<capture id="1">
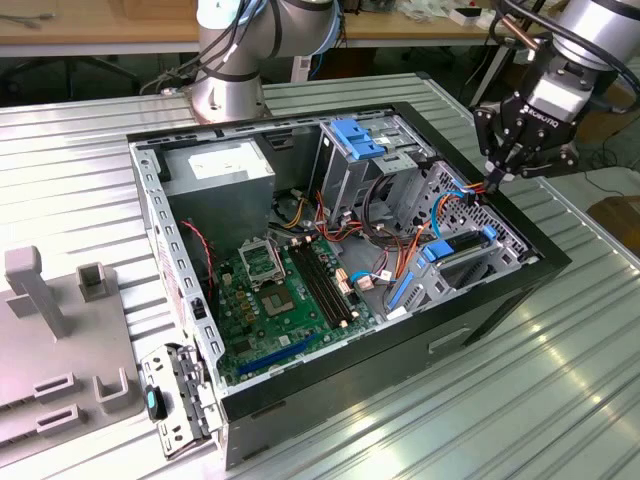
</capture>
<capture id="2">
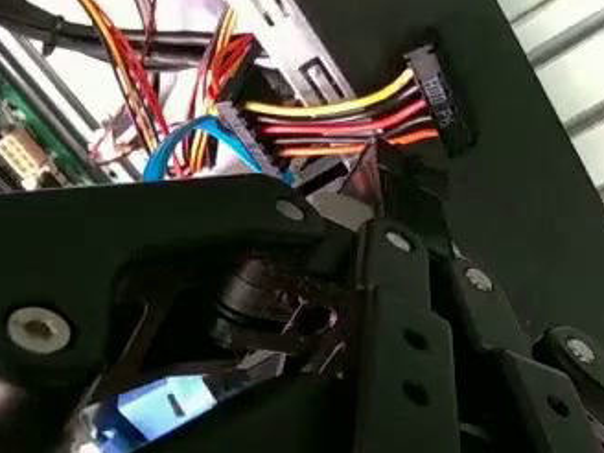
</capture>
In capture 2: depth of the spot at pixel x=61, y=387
6.9 cm
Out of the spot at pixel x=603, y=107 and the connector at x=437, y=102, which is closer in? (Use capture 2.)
the connector at x=437, y=102
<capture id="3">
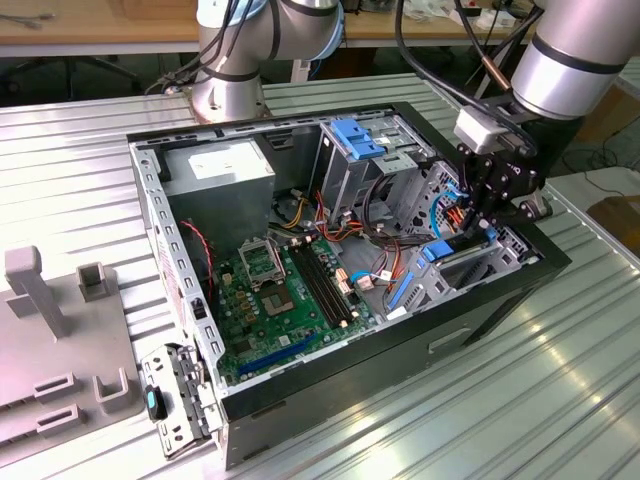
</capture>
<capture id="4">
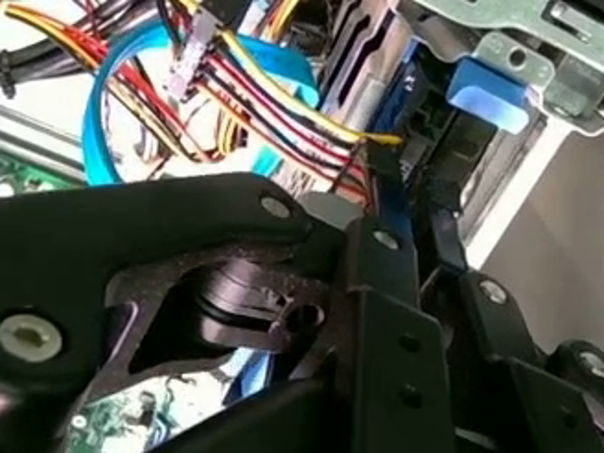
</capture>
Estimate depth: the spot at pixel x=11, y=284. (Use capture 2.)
7.5 cm
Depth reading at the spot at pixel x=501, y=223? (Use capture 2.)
17.7 cm
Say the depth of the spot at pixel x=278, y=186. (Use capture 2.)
12.0 cm
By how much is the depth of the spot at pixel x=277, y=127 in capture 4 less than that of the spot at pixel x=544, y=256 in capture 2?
2.4 cm
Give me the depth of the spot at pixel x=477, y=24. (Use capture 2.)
15.5 cm
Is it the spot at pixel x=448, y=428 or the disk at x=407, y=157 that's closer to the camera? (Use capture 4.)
the spot at pixel x=448, y=428
